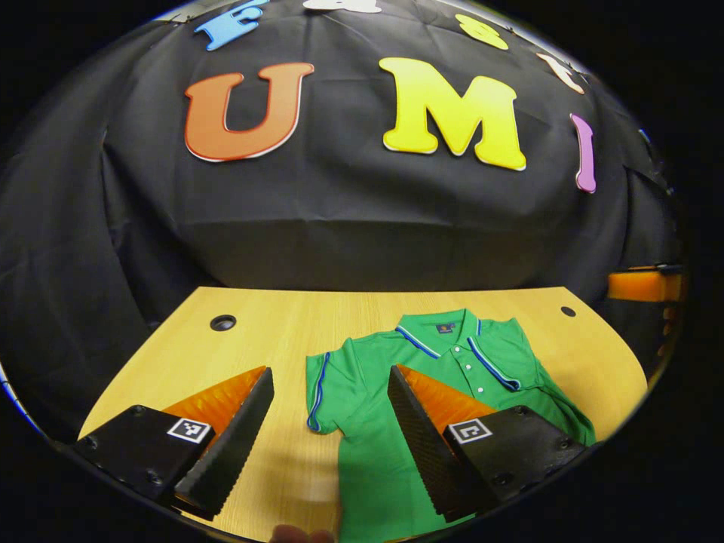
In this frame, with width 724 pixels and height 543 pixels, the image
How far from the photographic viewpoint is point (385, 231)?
1.530 ft

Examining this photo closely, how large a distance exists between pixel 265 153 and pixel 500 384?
0.598 m

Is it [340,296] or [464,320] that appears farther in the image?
[340,296]

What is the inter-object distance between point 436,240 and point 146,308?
0.783 meters

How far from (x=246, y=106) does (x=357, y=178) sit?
1.002ft

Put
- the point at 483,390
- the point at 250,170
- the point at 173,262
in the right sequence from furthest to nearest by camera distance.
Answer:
1. the point at 173,262
2. the point at 250,170
3. the point at 483,390

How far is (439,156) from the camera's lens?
41.5cm

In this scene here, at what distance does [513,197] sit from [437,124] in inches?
9.56

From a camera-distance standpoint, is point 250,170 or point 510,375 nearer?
point 510,375

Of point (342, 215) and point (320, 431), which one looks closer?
point (320, 431)

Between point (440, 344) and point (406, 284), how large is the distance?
0.196m

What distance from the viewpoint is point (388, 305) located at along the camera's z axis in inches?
18.59

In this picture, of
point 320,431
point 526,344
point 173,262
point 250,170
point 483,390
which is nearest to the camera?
point 320,431

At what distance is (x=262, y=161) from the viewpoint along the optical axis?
0.398 meters

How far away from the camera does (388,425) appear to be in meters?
0.213

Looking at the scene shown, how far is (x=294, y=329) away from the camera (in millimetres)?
377

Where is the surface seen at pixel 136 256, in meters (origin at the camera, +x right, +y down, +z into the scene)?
(-0.574, -0.050, 0.417)

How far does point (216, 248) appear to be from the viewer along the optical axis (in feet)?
1.492

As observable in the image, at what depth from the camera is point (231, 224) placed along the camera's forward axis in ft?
1.432

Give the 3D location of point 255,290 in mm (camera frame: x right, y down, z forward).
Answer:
(-233, 48, 490)

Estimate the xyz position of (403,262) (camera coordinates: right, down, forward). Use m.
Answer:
(0.086, -0.022, 0.499)

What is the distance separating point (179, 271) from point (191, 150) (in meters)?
0.334

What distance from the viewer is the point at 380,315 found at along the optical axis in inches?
17.26
